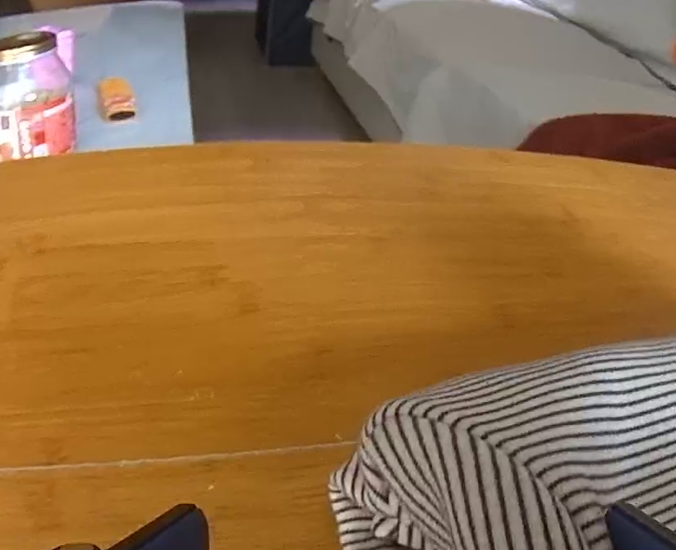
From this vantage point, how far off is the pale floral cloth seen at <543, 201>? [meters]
Not in this picture.
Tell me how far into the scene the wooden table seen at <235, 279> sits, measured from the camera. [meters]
~0.295 meters.
